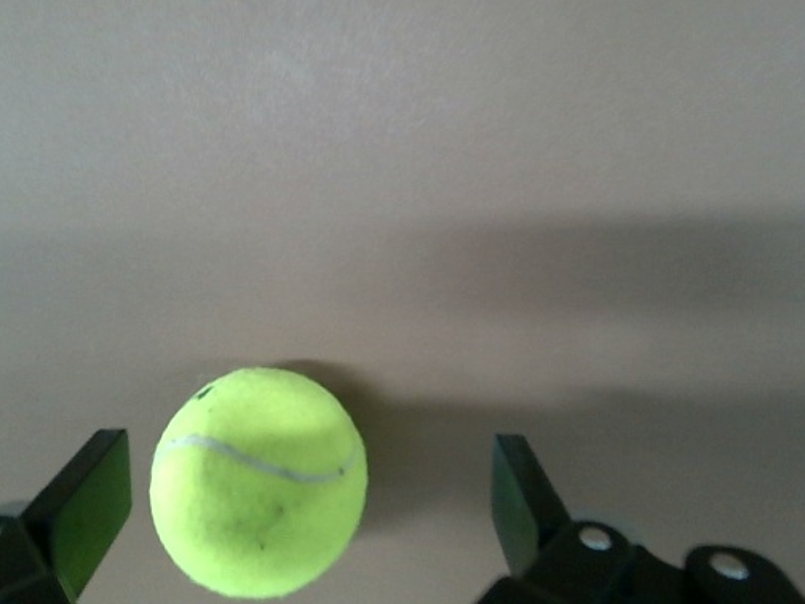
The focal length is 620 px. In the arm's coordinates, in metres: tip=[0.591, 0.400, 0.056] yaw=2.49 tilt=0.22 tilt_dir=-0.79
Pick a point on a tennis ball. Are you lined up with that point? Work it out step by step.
Tennis ball: pixel (259, 468)
Where the gripper would land: (334, 418)
Error right in the image ≈ -0.016 m
Error up in the image ≈ -0.007 m
Image right, in the arm's axes = (cos(yaw), sin(yaw)) = (cos(2.49), sin(2.49)) = (-0.795, 0.606)
Image up, in the arm's axes = (-sin(yaw), cos(yaw)) = (-0.606, -0.795)
Move = error right * image right + error up * image up = -0.016 * (-0.795, 0.606) + (-0.007) * (-0.606, -0.795) = (0.017, -0.004) m
Goal = tip + move = (0.591, 0.400) + (0.017, -0.004) = (0.608, 0.396) m
Distance to move = sqrt(0.017^2 + (-0.004)^2) = 0.017 m
Lined up (within 0.02 m)? 0.017 < 0.02, so yes
